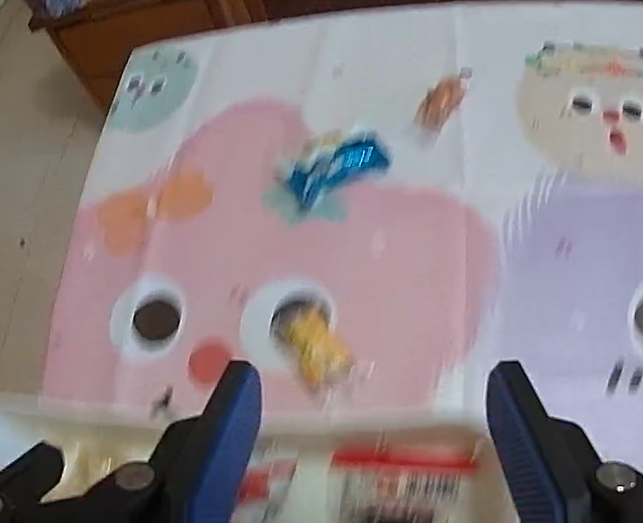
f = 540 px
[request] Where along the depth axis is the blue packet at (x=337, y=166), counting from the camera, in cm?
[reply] 39 cm
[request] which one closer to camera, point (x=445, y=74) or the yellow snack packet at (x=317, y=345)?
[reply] The yellow snack packet at (x=317, y=345)
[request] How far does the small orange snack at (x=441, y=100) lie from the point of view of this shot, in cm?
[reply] 40 cm
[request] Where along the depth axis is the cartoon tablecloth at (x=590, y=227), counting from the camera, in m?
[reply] 0.34 m
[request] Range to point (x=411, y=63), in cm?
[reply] 44 cm
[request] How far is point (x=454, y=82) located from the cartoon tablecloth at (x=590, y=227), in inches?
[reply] 6 in
